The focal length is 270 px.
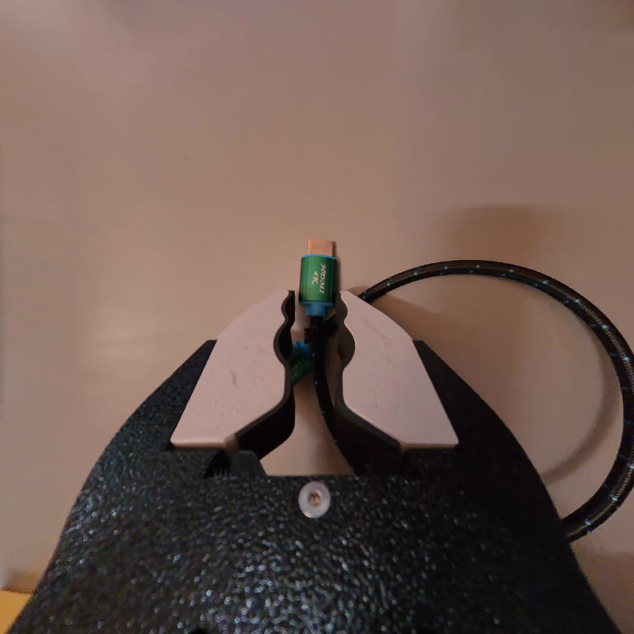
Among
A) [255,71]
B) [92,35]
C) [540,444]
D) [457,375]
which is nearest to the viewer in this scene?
[457,375]

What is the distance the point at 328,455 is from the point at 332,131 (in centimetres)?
18.3

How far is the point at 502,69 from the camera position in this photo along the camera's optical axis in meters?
0.129

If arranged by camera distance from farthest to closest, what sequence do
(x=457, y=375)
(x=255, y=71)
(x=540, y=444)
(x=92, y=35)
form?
(x=92, y=35) > (x=255, y=71) > (x=540, y=444) > (x=457, y=375)

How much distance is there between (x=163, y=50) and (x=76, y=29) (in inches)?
2.77

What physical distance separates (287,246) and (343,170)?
0.169 ft

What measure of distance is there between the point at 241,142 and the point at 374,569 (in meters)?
0.192

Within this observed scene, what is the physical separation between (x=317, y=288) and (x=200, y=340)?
0.086m

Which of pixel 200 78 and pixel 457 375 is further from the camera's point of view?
pixel 200 78

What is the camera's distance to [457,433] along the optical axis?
6.4cm

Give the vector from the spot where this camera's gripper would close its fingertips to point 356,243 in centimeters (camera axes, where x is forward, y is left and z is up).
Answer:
(0.4, -2.2, 3.0)

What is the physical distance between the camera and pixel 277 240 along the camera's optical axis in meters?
0.156

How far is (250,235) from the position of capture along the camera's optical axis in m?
0.159

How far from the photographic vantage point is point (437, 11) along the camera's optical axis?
13.3 centimetres

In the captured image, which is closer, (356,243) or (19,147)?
(356,243)

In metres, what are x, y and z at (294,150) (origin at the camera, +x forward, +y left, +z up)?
(0.151, 0.013, 0.095)

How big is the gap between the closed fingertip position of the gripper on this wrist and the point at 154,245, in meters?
0.115

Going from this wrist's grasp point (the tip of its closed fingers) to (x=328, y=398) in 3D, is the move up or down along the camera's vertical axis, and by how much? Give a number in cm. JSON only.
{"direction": "down", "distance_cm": 5.7}

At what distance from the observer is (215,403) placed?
0.071 meters

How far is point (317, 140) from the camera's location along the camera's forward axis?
14.9cm

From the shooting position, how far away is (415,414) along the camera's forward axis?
0.224 ft

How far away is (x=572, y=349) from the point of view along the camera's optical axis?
5.06 inches

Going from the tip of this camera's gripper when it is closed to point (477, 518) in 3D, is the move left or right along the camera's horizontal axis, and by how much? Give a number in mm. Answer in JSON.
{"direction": "right", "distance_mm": 29}

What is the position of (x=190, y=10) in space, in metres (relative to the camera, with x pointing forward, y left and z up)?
(0.160, 0.076, 0.184)

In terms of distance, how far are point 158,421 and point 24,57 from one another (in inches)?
11.41

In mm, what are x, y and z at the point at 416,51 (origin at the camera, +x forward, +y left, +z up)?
(136, -51, 136)

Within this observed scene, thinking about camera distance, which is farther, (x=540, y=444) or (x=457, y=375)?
(x=540, y=444)
